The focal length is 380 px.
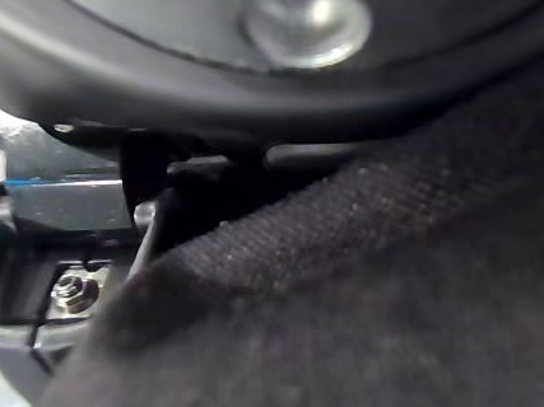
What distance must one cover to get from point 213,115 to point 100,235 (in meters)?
0.04

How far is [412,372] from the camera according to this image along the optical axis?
4.5 centimetres

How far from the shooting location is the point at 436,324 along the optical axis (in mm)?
48

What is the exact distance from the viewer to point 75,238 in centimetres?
7.5

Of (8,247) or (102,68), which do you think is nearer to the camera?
(102,68)

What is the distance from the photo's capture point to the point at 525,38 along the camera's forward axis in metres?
0.05

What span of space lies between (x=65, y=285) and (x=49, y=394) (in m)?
0.02

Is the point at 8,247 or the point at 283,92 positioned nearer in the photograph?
the point at 283,92

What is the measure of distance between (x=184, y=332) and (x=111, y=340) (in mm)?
11

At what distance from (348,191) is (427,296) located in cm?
1.8

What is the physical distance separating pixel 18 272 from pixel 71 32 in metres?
0.05

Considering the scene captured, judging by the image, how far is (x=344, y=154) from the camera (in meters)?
0.06

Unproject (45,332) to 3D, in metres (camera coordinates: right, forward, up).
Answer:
(-0.041, 0.069, -0.024)

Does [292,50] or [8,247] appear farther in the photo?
[8,247]

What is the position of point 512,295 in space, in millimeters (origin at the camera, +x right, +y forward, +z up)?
(31, 48, -12)

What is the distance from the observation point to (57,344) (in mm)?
67

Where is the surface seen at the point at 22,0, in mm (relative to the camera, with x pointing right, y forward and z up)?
(-31, 49, 25)

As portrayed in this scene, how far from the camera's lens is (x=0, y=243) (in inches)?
3.02

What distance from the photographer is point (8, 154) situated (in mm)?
69

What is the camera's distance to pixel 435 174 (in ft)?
0.18

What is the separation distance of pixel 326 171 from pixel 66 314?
2.15 inches
